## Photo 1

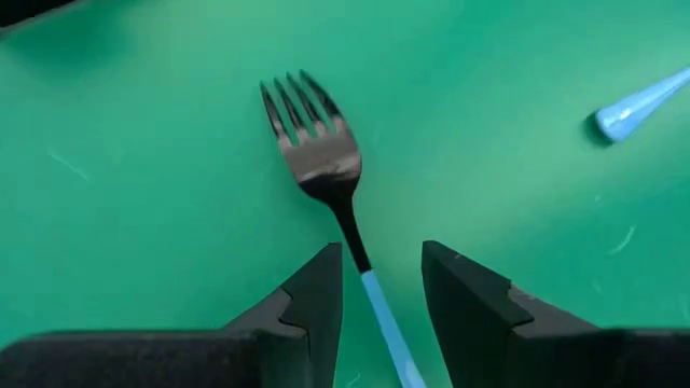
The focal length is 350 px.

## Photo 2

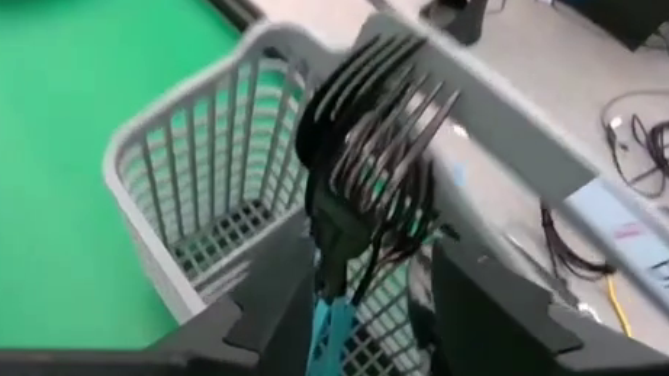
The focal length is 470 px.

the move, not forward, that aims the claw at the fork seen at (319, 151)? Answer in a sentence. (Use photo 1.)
In the plane normal to the approach direction, the tool must move to align with the fork seen at (319, 151) by 2.1 cm to the left and 2.5 cm up.
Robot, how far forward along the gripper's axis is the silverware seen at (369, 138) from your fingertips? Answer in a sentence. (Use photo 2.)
Only counting the approach direction, the silverware seen at (369, 138) is forward of the fingertip plane by 3.8 cm.
